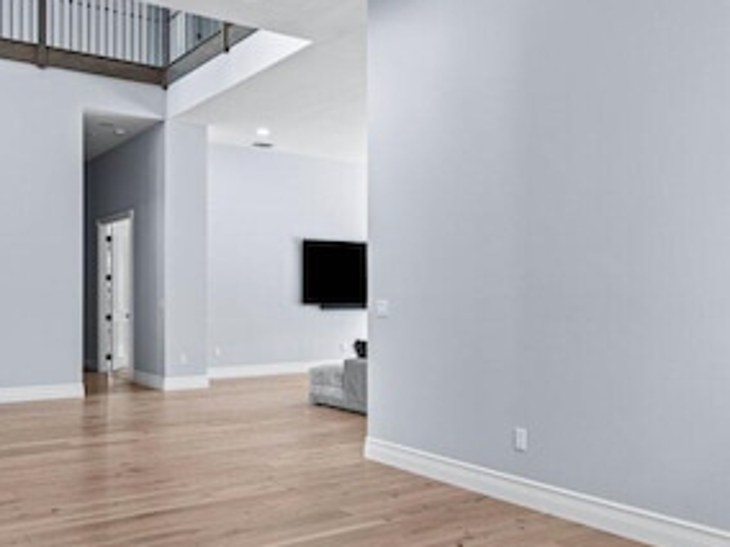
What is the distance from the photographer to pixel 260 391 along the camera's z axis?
853cm

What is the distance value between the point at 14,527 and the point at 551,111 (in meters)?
3.25

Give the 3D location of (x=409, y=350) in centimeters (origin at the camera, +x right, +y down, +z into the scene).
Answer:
(28, 47, 474)

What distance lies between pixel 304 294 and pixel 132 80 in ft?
11.8

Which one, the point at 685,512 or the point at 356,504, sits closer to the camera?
the point at 685,512

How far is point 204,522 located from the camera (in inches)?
145

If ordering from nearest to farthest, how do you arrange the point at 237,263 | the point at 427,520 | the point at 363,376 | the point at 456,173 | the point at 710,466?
the point at 710,466
the point at 427,520
the point at 456,173
the point at 363,376
the point at 237,263

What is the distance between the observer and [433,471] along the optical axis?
4561mm

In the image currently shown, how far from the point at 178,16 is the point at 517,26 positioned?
19.0 feet

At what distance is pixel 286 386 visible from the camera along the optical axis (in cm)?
899

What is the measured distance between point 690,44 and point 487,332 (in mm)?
1741

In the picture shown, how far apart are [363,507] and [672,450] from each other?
153cm

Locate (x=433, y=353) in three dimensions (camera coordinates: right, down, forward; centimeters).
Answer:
(40, 47, 457)

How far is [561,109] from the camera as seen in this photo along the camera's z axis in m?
3.82

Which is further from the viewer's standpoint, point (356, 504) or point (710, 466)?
point (356, 504)

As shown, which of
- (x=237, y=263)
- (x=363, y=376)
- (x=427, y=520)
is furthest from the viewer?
(x=237, y=263)

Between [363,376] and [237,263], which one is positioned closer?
[363,376]

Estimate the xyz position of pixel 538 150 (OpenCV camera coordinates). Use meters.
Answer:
(0.88, -0.63, 3.94)

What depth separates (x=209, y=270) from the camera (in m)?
9.93

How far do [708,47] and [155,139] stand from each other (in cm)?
689

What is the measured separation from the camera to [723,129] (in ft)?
10.3

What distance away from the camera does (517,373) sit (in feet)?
13.2

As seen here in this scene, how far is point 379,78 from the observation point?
16.5ft
